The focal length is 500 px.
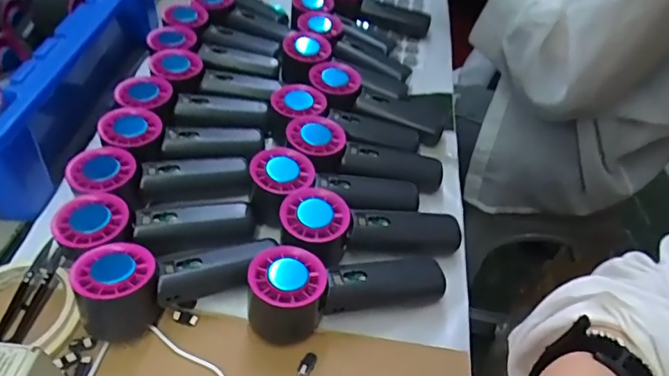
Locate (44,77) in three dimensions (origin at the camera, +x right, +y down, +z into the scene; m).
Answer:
(-0.257, -0.098, 0.441)

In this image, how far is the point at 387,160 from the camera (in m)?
0.495

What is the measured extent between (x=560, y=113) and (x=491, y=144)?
137 mm

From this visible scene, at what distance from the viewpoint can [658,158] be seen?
717 millimetres

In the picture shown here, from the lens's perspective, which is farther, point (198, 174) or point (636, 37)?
point (636, 37)

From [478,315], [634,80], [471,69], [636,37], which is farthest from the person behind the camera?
[478,315]

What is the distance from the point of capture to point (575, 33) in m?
0.630

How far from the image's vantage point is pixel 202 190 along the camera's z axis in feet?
1.532

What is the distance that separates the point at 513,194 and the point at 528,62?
0.209 meters

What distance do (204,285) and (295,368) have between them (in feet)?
0.350

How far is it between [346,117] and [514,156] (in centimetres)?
29.7

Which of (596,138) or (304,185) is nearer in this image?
(304,185)

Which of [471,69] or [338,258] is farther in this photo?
[471,69]

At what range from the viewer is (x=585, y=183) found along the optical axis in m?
0.743

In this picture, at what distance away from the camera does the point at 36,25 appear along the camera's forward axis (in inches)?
21.51

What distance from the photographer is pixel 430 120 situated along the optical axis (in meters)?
0.555

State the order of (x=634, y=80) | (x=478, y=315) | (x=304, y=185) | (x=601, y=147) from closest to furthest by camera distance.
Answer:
(x=304, y=185) < (x=634, y=80) < (x=601, y=147) < (x=478, y=315)

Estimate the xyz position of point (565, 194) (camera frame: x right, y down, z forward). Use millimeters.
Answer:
(343, 10, 754)

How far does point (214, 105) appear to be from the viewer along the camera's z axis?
1.795 feet

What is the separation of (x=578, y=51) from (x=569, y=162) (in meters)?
0.151

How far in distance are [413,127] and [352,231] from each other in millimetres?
168

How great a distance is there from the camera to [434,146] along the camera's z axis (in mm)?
553

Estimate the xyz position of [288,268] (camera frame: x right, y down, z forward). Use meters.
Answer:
(-0.034, 0.060, 0.371)
